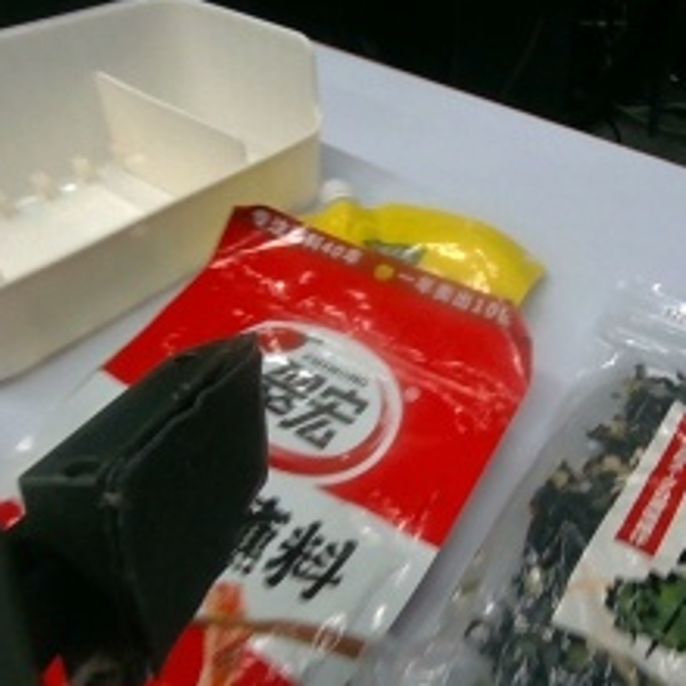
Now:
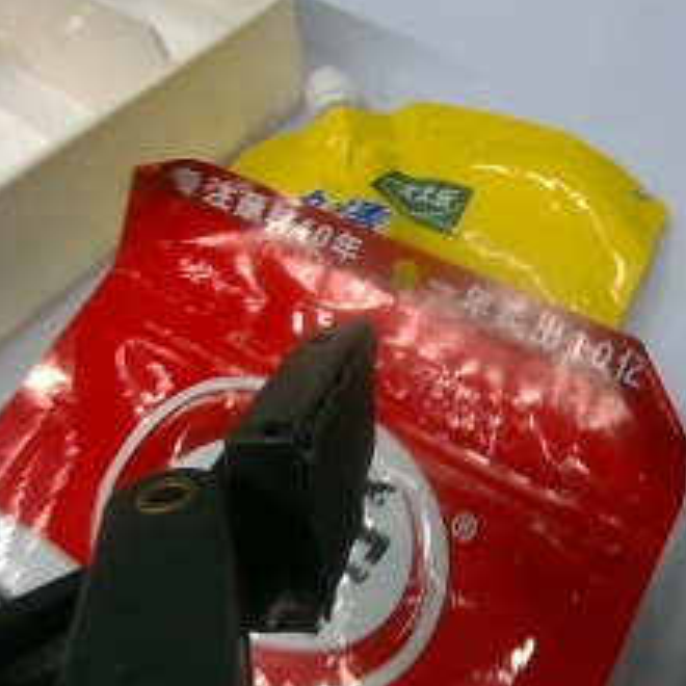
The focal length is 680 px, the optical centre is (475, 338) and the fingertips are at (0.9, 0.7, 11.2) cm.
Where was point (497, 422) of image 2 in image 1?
[431, 344]
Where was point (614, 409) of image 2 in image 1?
[496, 338]
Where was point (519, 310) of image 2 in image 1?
[448, 289]
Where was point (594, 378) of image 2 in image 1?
[485, 323]
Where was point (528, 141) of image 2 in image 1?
[462, 226]
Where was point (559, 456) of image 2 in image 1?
[464, 359]
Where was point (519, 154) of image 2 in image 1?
[456, 233]
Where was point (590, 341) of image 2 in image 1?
[485, 304]
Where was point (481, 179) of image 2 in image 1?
[432, 245]
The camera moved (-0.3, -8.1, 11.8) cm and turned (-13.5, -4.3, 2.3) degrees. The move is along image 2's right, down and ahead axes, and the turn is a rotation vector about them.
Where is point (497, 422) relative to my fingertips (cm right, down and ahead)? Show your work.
Match in image 1: (431, 344)
Lens distortion: small
With the camera's turn undone = (431, 344) rotated by (13.5, 4.3, -2.3) degrees = (479, 182)
Disparity in y = 182 - 422 = -240 px
Pixels from centre = 182 - 338 = -156 px
Depth = (focal length * move down - pixels from centre * move ahead) / disparity = (680 * (-8.1) - (-156) * 11.8) / (-240) = (-5508 - (-1840.8)) / (-240) = -3667.2 / (-240) = 15.3 cm
Right of the camera = (x - centre x) * depth / focal length = (497 - 475) * 15.3 / 680 = 0.5 cm
Down from the camera = (y - centre y) * depth / focal length = (422 - 338) * 15.3 / 680 = 1.9 cm
Offset = (right, down, depth) - fingertips = (0.5, 1.9, 15.3) - (0.9, 0.7, 11.2) = (-0.4, 1.2, 4.1) cm
Between the fingers? no
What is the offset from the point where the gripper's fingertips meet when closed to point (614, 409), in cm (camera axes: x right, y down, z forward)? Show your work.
Match in image 1: (496, 338)
Lens distortion: small
With the camera's turn undone = (496, 338) rotated by (13.5, 4.3, -2.3) degrees = (546, 172)
Disparity in y = 172 - 409 = -237 px
Pixels from centre = 172 - 338 = -166 px
Depth = (focal length * move down - pixels from centre * move ahead) / disparity = (680 * (-8.1) - (-166) * 11.8) / (-237) = (-5508 - (-1958.8)) / (-237) = -3549.2 / (-237) = 15.0 cm
Right of the camera = (x - centre x) * depth / focal length = (614 - 475) * 15.0 / 680 = 3.1 cm
Down from the camera = (y - centre y) * depth / focal length = (409 - 338) * 15.0 / 680 = 1.6 cm
Offset = (right, down, depth) - fingertips = (3.1, 1.6, 15.0) - (0.9, 0.7, 11.2) = (2.2, 0.9, 3.8) cm
Between the fingers? no
